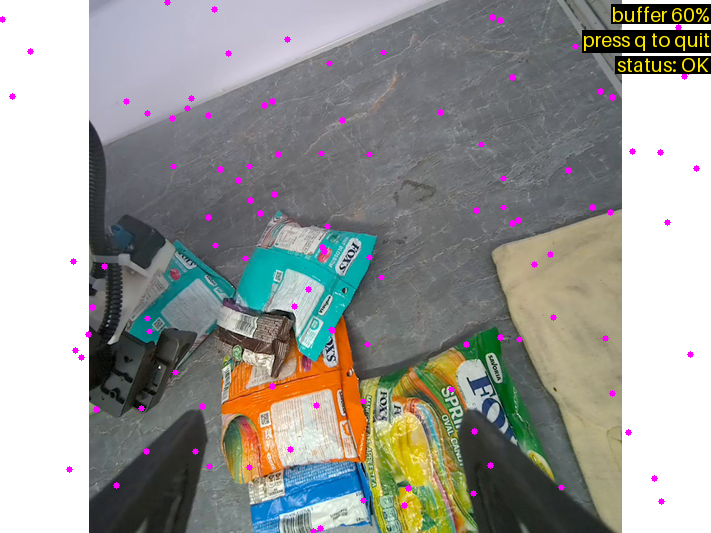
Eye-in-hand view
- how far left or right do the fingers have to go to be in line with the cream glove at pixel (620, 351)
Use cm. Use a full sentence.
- The sideways correction needed to align the end effector with the cream glove at pixel (620, 351) is 23.9 cm to the right.
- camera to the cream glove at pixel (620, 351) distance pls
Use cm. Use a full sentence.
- The cream glove at pixel (620, 351) lies at roughly 24.5 cm from the camera.
